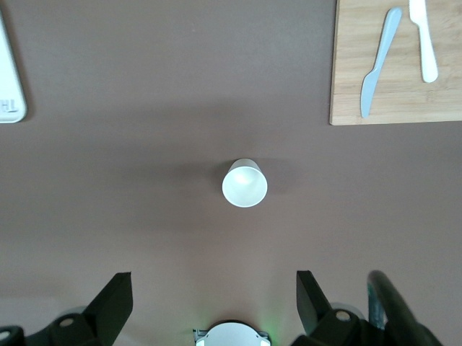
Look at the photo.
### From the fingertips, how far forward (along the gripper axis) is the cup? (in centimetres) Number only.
37.4

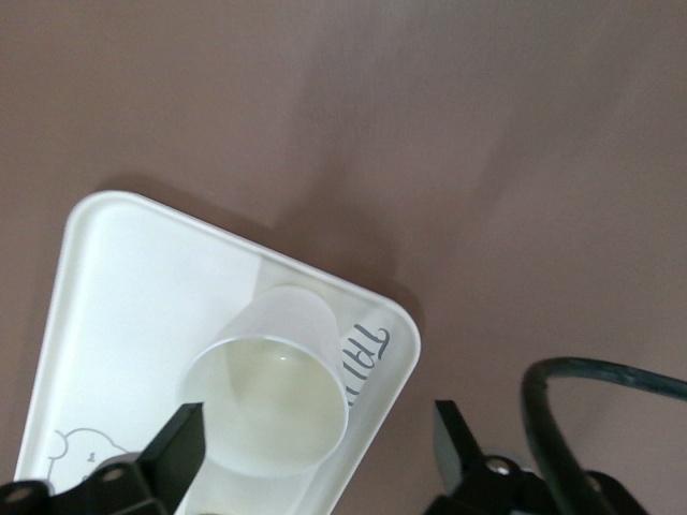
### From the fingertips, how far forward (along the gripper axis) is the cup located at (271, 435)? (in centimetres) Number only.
3.4

